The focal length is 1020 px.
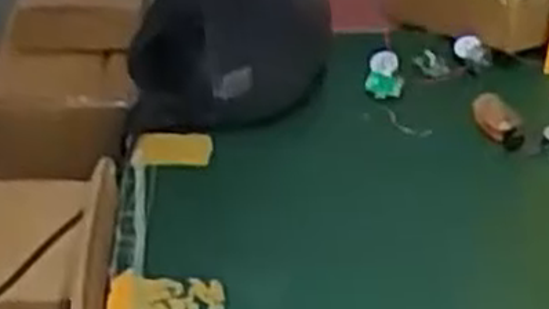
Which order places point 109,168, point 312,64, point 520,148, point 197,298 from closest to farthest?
point 197,298
point 109,168
point 520,148
point 312,64

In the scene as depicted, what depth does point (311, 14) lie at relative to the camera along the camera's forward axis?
2.983 feet

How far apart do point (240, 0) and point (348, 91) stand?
0.411 ft

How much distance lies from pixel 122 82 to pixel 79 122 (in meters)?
0.146

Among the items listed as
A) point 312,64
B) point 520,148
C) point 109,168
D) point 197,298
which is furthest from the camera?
point 312,64

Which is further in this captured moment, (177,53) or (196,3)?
(196,3)

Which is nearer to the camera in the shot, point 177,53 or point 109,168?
point 109,168

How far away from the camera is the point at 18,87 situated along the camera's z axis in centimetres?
134.4

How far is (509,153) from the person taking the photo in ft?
2.650

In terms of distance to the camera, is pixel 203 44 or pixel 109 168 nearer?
pixel 109 168

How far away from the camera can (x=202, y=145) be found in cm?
78.3

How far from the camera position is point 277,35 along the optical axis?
0.895 meters

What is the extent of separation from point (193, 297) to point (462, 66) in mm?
400

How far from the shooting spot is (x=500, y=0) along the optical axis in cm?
90.9

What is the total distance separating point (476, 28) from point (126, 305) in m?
0.484

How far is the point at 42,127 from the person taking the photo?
1.316m

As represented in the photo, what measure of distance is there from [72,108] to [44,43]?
15.7cm

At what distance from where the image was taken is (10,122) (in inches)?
52.58

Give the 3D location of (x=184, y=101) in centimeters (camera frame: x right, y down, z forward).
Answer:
(-7.1, -4.2, 81.5)

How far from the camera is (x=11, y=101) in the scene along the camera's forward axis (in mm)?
1341

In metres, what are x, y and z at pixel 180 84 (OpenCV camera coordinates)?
(-0.074, -0.055, 0.809)

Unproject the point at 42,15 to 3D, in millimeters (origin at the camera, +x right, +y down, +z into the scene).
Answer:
(-322, -193, 1447)

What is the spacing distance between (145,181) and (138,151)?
1.20 inches
